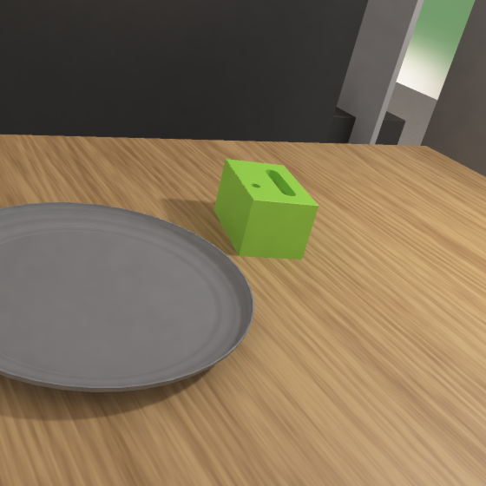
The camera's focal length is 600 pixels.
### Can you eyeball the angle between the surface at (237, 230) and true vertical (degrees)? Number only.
0

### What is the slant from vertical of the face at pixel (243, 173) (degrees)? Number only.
90

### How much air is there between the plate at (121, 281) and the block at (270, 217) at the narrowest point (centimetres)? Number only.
3

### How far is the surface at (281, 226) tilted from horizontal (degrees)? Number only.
90

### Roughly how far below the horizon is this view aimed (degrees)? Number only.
26

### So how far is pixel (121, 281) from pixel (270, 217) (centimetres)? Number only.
14

